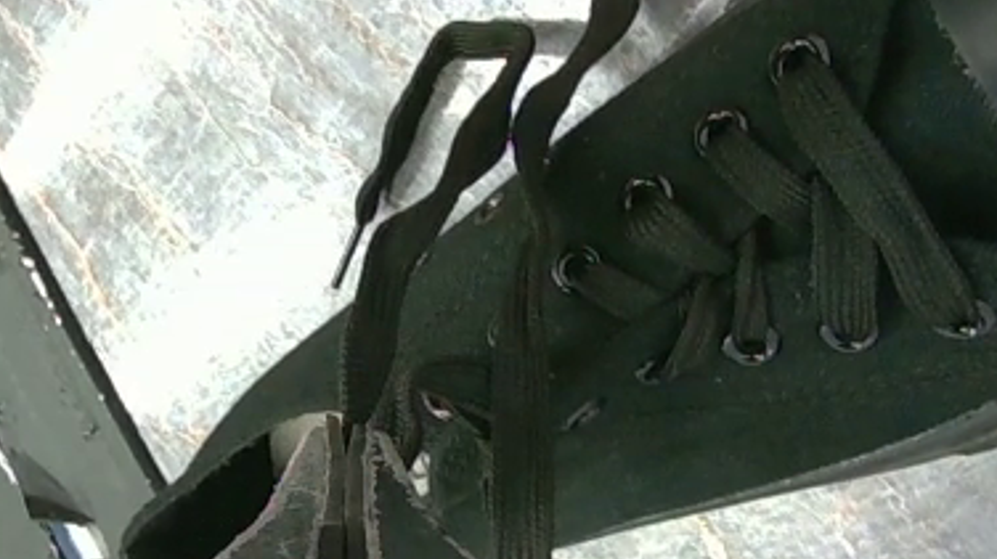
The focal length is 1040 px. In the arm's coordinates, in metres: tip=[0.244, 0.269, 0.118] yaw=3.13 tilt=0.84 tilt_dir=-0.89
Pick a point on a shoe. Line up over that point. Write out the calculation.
Shoe: at (889, 226)
Where the gripper would land: (478, 384)
Gap right in the image ≈ 0.058 m
Gap up in the image ≈ 0.032 m
Image right, in the arm's axes = (cos(yaw), sin(yaw)) = (cos(3.13), sin(3.13)) = (-1.000, 0.012)
Image up, in the arm's axes = (-sin(yaw), cos(yaw)) = (-0.012, -1.000)
Move = gap right · image right + gap up · image up = 0.058 · (-1.000, 0.012) + 0.032 · (-0.012, -1.000) = (-0.058, -0.031) m
Goal = tip + move = (0.244, 0.269) + (-0.058, -0.031) = (0.186, 0.238) m
Length of the move = √((-0.058)² + (-0.031)²) = 0.066 m
Lined up already (within 0.02 m)? 0.066 ≥ 0.02, so no
